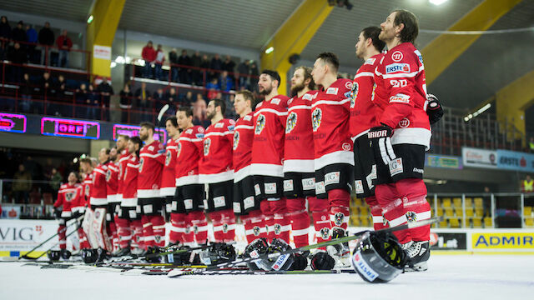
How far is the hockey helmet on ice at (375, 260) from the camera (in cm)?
279.1
